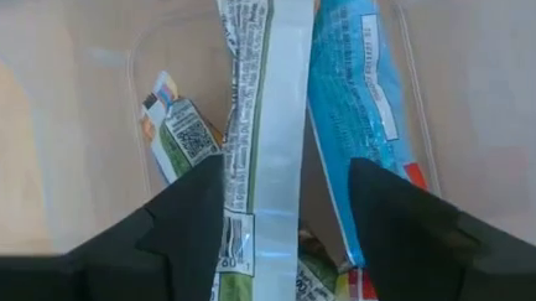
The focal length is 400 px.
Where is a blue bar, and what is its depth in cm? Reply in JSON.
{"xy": [357, 77], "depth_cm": 12.6}
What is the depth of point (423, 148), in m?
0.154
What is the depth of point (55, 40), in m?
0.184
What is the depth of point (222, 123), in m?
0.168
